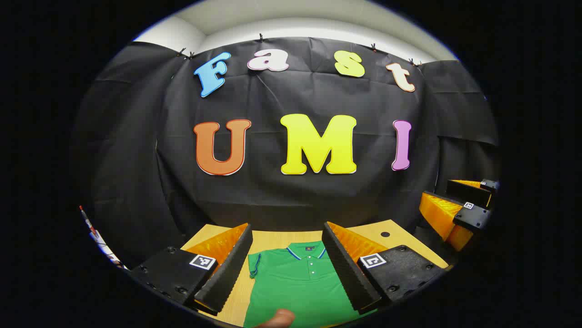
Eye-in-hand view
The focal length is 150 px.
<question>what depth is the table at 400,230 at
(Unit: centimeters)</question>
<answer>52.4</answer>
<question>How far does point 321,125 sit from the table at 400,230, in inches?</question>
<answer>28.9</answer>
